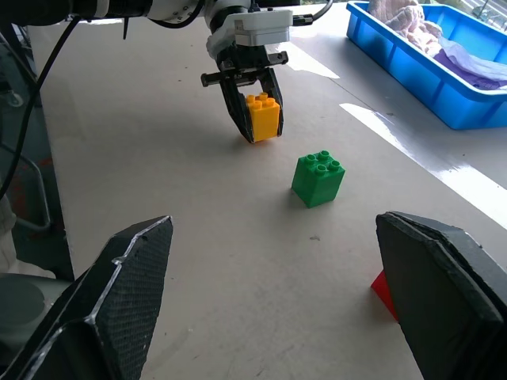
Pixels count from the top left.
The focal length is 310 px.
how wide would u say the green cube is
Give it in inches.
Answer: 1.8
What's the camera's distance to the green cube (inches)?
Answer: 10.3
